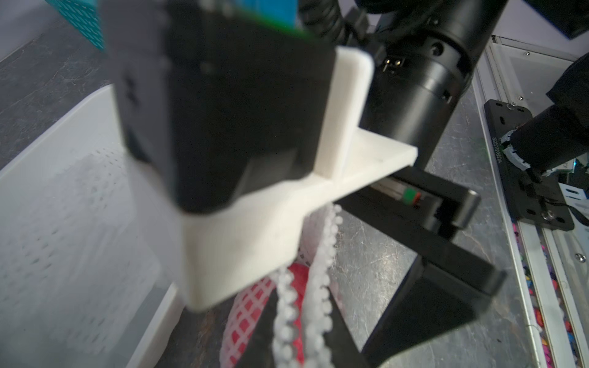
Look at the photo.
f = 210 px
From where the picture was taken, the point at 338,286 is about 0.20 m away.
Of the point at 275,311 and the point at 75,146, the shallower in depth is the point at 275,311.
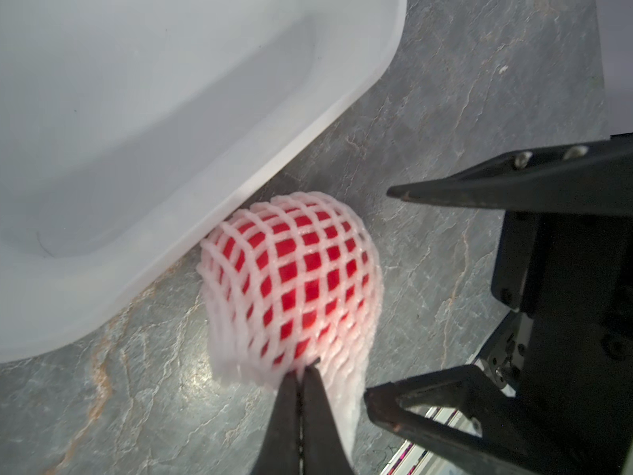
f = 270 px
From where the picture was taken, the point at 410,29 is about 0.22 m away.
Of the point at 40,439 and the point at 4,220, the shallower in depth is the point at 4,220.
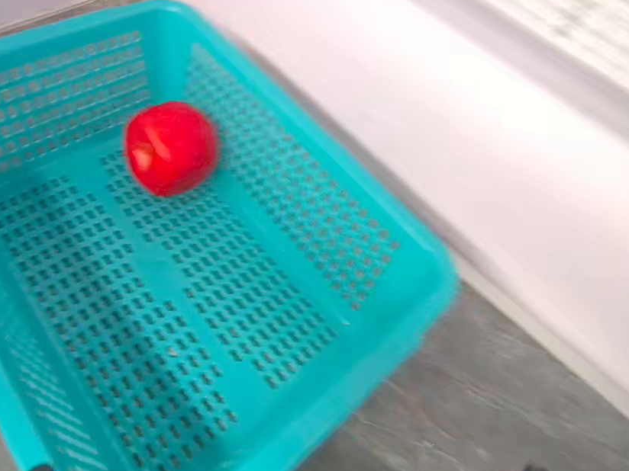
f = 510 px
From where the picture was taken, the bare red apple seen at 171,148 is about 0.41 m away.
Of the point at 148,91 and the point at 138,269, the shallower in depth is the point at 138,269.
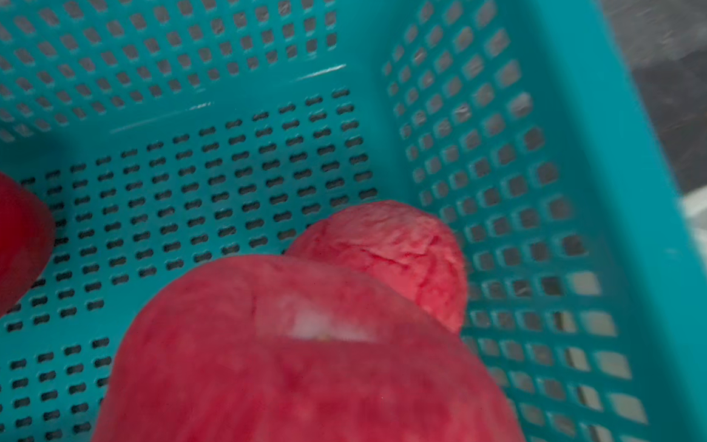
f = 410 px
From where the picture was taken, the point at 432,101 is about 0.18 m away.
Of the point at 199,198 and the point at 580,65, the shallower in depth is the point at 580,65.
